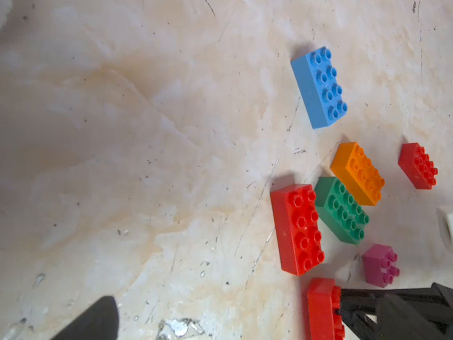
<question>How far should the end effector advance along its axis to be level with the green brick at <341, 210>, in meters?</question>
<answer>Roughly 0.136 meters.</answer>
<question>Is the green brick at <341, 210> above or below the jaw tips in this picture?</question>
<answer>Above.</answer>
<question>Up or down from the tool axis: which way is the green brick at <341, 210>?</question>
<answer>Down.</answer>
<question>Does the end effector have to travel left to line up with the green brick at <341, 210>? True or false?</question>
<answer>False.</answer>
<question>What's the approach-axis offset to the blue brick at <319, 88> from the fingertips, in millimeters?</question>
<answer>Roughly 179 millimeters.</answer>
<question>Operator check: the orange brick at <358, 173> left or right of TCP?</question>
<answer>Right.</answer>
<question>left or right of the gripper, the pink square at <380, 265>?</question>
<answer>Right.</answer>
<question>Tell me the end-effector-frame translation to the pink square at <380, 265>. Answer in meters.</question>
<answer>Right 0.143 meters; down 0.135 meters; forward 0.145 meters.</answer>
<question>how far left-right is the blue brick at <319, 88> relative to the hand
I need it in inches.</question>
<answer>Right 2.6 inches.</answer>
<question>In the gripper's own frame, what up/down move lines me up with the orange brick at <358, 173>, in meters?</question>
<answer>Down 0.044 meters.</answer>
